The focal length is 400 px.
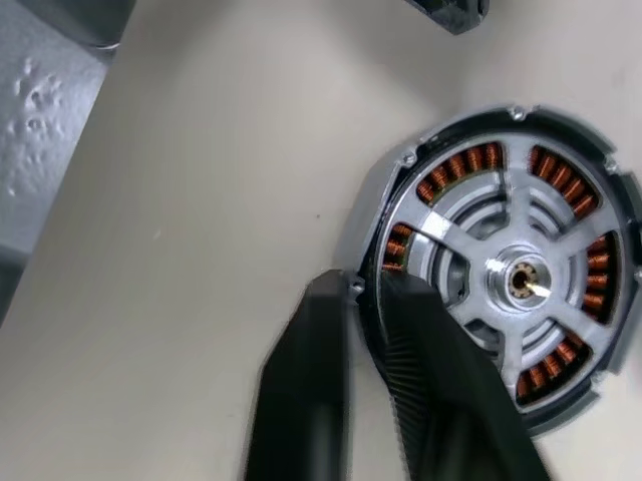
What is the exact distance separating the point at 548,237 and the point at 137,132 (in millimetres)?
120

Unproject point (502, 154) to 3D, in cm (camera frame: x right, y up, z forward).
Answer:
(5.1, 2.5, 10.7)

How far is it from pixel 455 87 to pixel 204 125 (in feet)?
0.270

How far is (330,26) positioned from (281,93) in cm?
2.6

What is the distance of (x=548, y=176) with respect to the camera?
0.111 metres

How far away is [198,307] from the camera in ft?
0.388

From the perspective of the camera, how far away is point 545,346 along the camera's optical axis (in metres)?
0.113

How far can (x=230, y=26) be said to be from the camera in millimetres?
114

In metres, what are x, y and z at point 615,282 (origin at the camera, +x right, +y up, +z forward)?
(0.088, -0.011, 0.114)

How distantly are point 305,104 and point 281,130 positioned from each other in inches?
0.44

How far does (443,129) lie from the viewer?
10.4 centimetres

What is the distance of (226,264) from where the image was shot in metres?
0.119

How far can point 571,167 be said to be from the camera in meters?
0.111

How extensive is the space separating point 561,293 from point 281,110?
0.320 feet

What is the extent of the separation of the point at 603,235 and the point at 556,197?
0.020 metres

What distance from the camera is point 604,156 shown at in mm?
109

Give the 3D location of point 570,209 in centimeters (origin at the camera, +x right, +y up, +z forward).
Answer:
(7.3, 1.0, 11.1)

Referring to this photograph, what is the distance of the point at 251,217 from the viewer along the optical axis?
0.120 m
